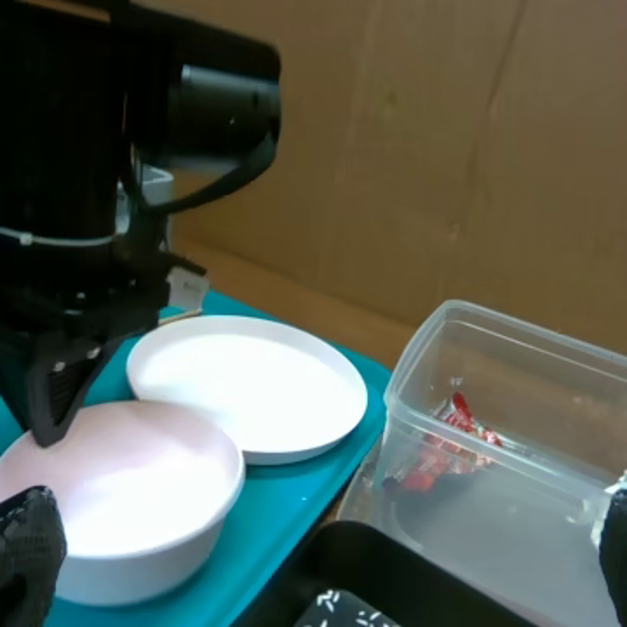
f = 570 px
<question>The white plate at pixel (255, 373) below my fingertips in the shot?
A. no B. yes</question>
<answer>A. no</answer>
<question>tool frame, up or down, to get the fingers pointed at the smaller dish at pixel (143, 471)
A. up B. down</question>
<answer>B. down</answer>
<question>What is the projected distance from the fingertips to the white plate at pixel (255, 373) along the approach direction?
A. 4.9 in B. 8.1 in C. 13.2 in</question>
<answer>C. 13.2 in</answer>
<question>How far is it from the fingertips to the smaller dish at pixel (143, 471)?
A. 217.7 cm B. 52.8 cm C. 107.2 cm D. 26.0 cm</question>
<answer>D. 26.0 cm</answer>
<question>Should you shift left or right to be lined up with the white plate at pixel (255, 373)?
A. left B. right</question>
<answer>A. left</answer>
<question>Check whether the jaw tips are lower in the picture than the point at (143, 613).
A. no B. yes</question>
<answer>A. no</answer>
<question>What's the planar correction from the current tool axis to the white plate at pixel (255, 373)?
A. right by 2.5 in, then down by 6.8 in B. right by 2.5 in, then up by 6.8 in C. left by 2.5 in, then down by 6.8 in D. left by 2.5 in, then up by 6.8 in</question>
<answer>C. left by 2.5 in, then down by 6.8 in</answer>
